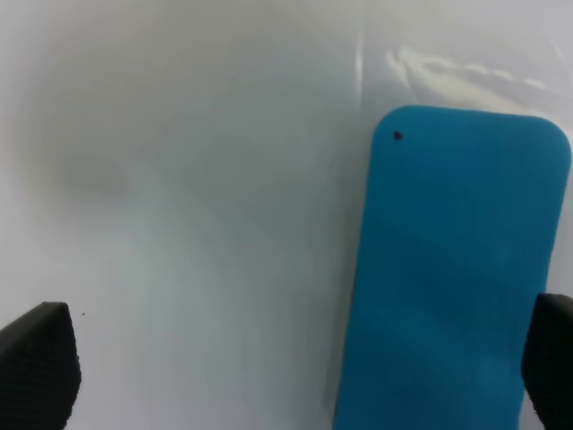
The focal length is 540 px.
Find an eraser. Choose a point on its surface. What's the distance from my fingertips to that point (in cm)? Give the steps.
Where the fingertips would meet: pixel (299, 351), depth ≈ 12.0 cm
Eraser: pixel (457, 269), depth ≈ 13.9 cm
Forward = object depth − fingertip depth = 13.9 − 12.0 = 1.9 cm
Right of the fingertips ≈ 4.0 cm
Down from the fingertips ≈ -1.6 cm
Distance = √(forward² + right² + down²) = √(1.9² + 4.0² + (-1.6)²) = 4.7 cm
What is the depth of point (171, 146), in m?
0.169
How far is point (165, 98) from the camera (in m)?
0.170
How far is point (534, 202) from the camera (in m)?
0.133
